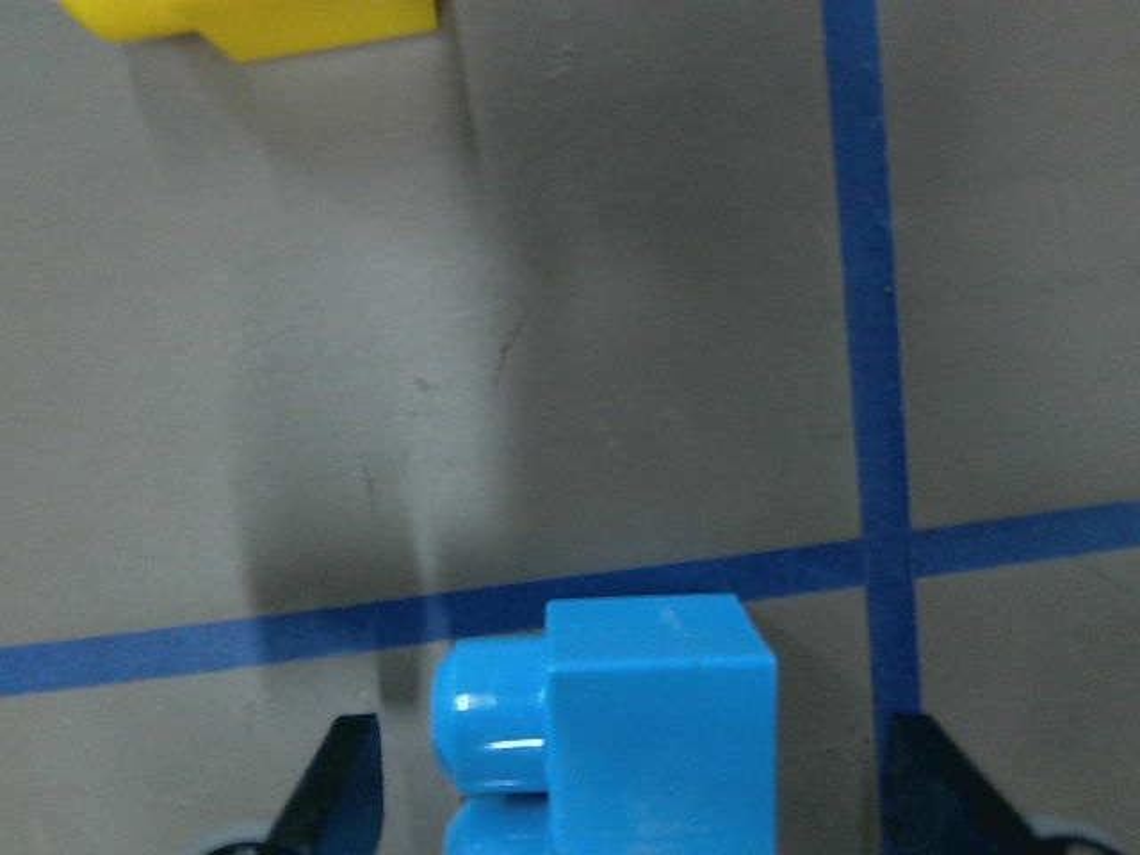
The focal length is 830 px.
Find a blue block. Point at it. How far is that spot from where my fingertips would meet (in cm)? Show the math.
Where the fingertips would meet: pixel (638, 727), depth ≈ 16.0 cm
Blue block: pixel (631, 713), depth ≈ 13.6 cm
Ahead = object depth - fingertip depth = 13.6 - 16.0 = -2.4 cm
Right of the fingertips ≈ -0.3 cm
Down from the fingertips ≈ -1.1 cm
Total distance = √(ahead² + right² + down²) = √((-2.4)² + (-0.3)² + (-1.1)²) = 2.7 cm
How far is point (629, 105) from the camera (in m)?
0.15
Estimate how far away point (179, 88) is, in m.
0.15
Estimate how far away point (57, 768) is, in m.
0.17
